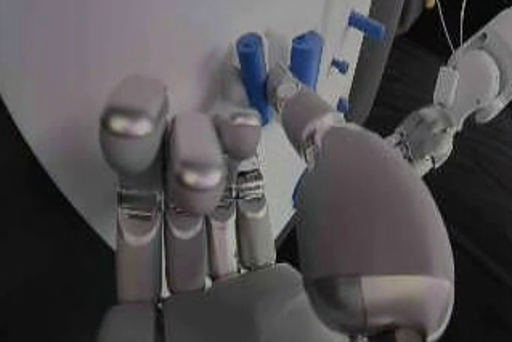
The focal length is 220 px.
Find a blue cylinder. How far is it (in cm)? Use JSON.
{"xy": [307, 47], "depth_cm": 14.4}
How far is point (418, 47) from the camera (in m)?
2.19
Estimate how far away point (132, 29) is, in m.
0.08
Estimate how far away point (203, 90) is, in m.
0.13
